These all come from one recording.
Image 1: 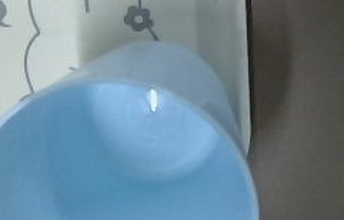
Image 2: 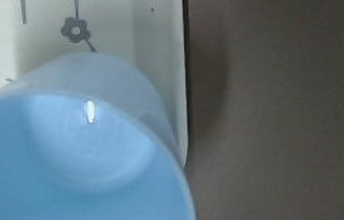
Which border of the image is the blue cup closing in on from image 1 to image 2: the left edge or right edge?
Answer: left edge
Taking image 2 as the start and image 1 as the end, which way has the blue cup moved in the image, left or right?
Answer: right
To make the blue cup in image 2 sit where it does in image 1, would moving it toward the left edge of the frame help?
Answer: no
